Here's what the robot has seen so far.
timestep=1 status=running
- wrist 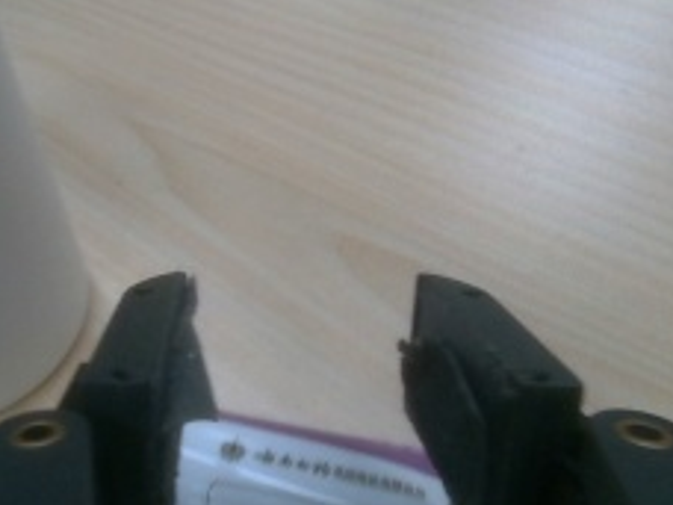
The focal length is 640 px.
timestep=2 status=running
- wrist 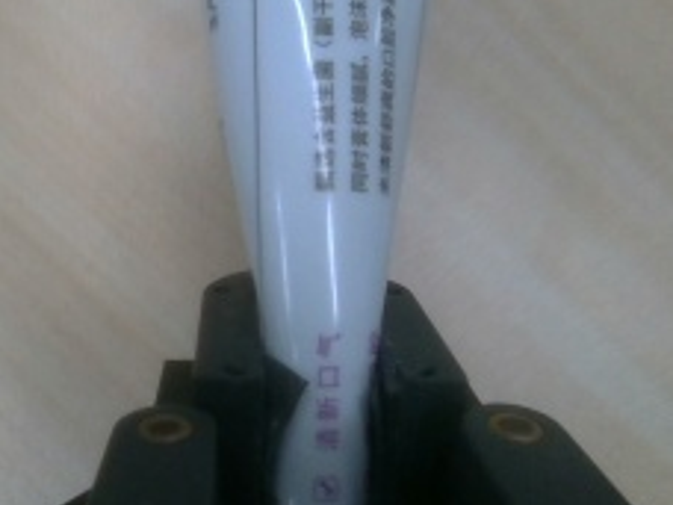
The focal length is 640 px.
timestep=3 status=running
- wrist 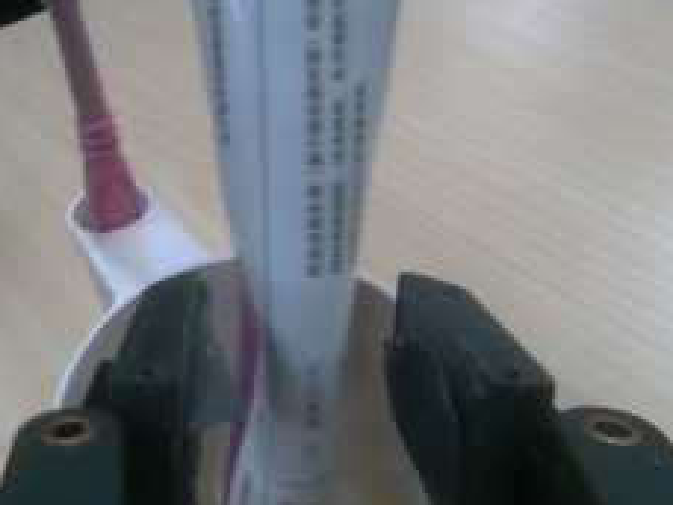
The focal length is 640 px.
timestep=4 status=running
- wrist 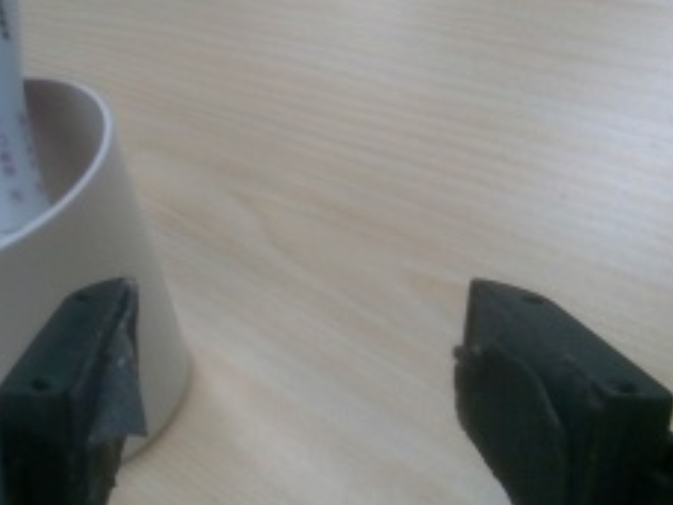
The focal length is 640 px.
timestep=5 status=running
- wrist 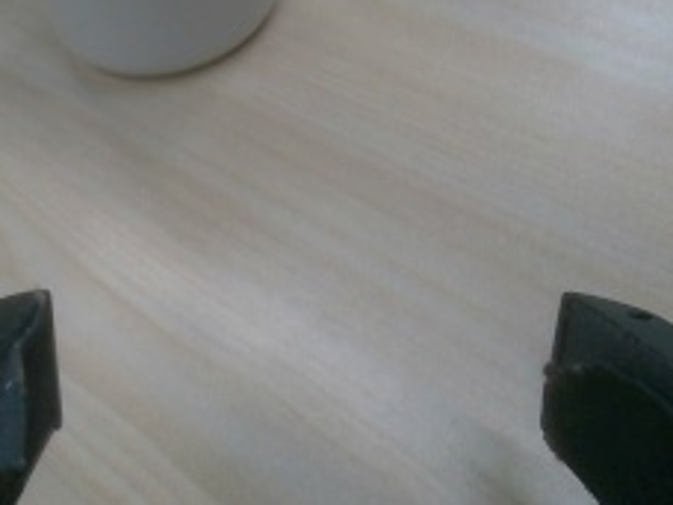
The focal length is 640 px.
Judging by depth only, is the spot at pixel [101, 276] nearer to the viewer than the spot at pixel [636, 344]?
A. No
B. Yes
A
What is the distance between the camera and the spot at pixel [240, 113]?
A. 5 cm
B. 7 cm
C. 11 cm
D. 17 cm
D
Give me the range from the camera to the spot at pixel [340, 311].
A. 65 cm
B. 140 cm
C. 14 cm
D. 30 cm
C
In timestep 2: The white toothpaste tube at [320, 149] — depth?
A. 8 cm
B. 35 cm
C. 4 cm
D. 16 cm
A
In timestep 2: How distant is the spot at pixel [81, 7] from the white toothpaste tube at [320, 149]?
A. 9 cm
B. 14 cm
A
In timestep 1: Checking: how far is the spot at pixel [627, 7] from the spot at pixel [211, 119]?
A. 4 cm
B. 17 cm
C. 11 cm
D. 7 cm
B
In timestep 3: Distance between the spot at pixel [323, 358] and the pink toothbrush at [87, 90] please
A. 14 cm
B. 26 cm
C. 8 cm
C
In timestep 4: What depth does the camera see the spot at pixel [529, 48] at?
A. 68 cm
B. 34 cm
B
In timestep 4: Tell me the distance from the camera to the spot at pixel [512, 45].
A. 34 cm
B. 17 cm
A
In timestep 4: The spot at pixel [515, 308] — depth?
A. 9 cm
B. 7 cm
A
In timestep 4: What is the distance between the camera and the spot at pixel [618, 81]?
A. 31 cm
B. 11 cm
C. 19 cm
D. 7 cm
A
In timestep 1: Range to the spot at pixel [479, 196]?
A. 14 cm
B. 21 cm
B
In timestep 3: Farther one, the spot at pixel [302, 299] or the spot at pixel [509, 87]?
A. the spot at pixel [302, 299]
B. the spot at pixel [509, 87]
B
